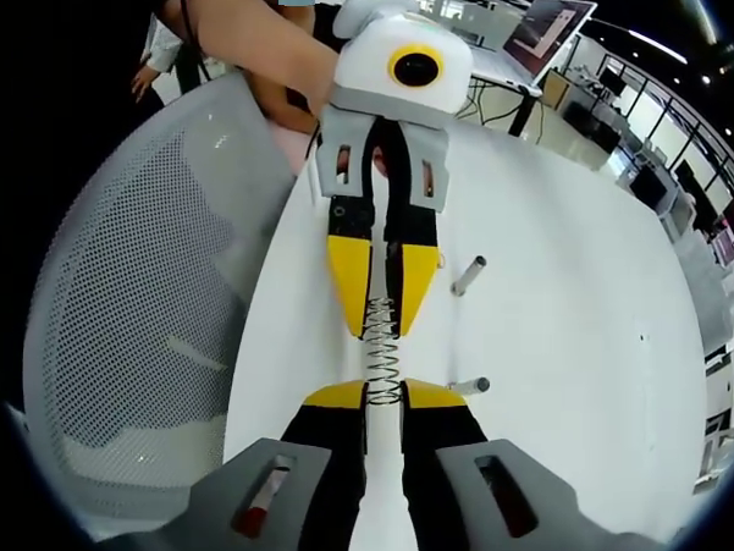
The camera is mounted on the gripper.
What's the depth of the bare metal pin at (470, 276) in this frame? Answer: 22.4 cm
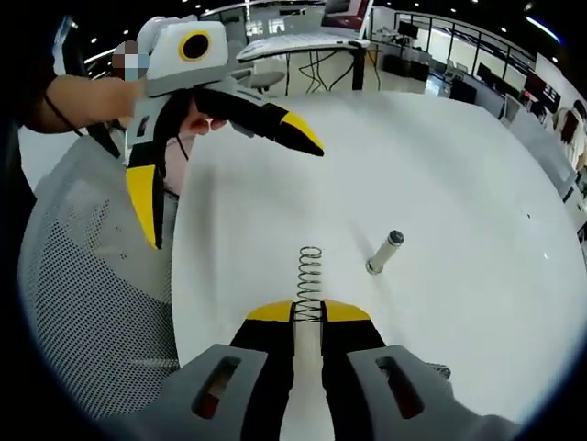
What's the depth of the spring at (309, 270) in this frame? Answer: 17.0 cm
